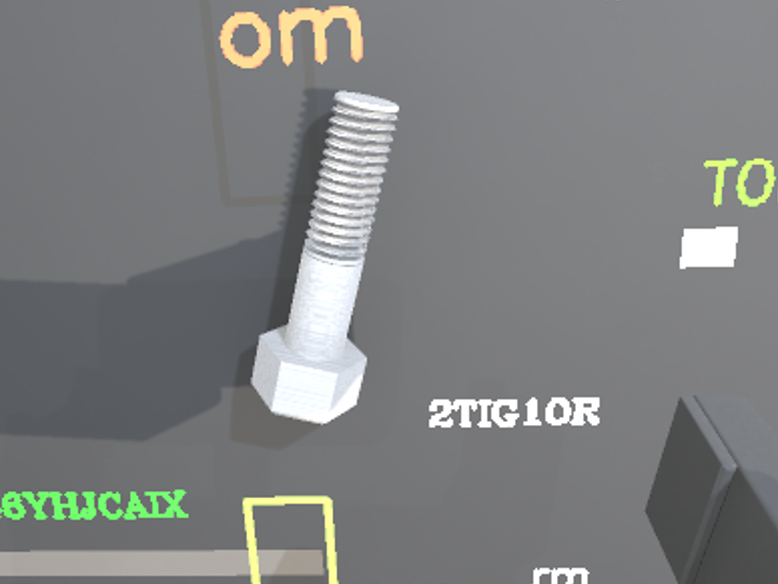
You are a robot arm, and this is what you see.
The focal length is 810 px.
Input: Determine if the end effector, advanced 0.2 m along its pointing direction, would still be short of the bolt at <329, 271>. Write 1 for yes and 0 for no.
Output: 0
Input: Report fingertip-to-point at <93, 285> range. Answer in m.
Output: 0.132 m
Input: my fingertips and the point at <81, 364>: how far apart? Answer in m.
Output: 0.141 m
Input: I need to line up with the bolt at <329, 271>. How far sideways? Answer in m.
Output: Right: 0.001 m
